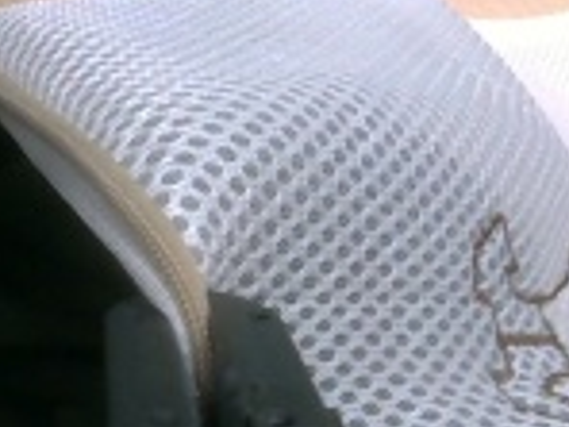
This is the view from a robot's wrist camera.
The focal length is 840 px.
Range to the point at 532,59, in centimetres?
40.8 cm
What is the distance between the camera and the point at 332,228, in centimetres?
15.4 cm
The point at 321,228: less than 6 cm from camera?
No
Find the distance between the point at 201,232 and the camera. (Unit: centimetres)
12.2 cm
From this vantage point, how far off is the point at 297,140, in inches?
6.0 in
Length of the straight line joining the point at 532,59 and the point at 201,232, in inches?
12.5 in
